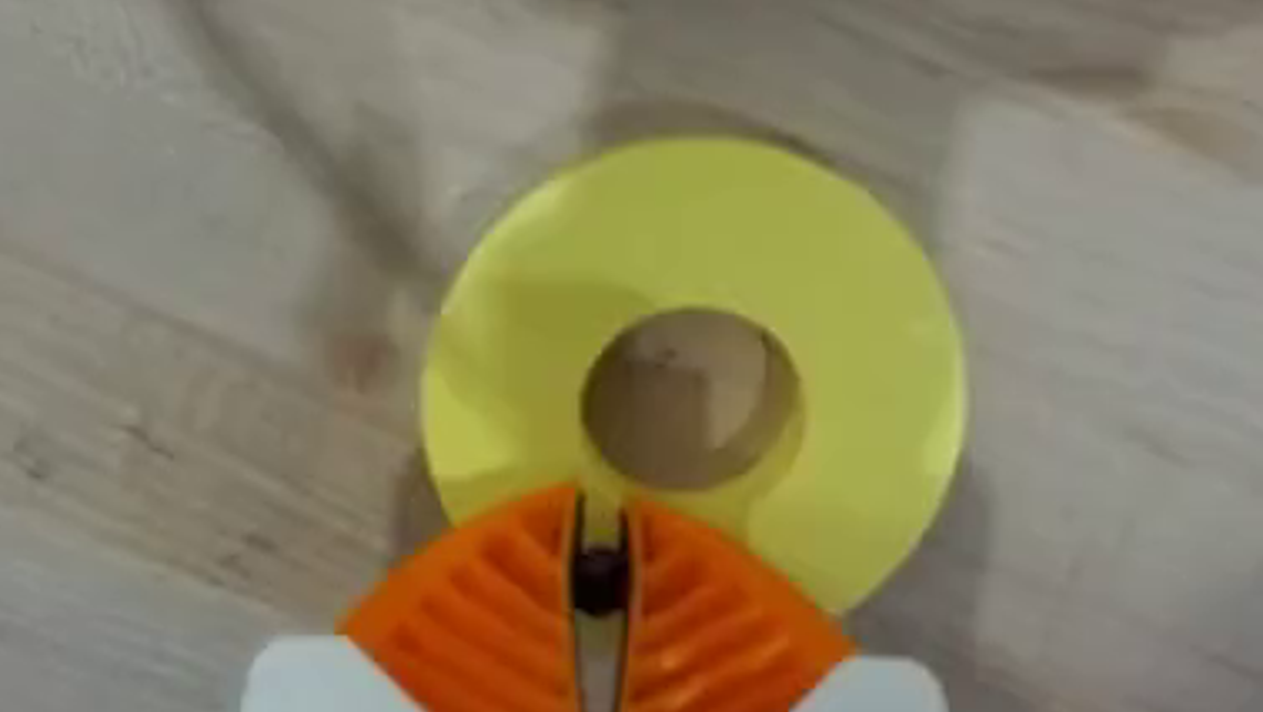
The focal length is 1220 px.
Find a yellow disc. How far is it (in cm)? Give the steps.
Location: (693, 222)
Edge pixels: (452, 294), (963, 416)
Apparent span = √((963 - 452)² + (416 - 294)²) = 525 px
Physical span ≈ 8.6 cm
Distance = focal length · physical span / apparent span = 1220 · 8.6 / 525 = 20.0 cm
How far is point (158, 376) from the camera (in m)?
0.217
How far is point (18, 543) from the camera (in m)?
0.227
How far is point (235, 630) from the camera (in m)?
0.233
